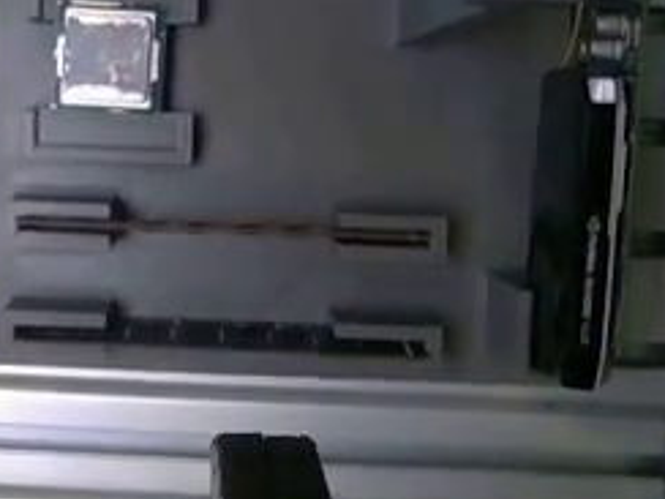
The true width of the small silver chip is 35 mm.
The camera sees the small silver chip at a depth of 360 mm.
